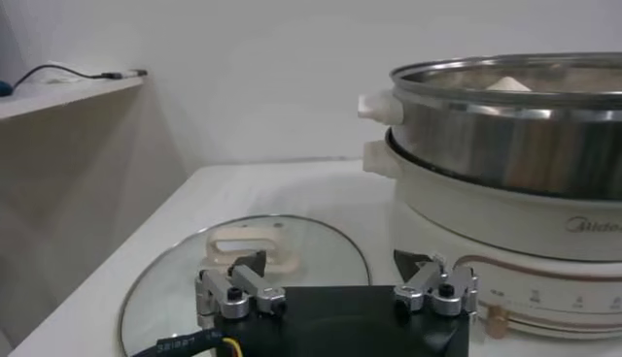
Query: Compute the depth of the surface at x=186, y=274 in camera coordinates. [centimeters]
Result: approximately 39.6 centimetres
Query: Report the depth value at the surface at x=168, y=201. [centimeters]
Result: approximately 58.9 centimetres
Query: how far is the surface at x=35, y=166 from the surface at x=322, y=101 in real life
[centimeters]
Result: approximately 70.4 centimetres
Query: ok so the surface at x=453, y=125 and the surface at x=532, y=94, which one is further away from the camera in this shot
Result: the surface at x=453, y=125
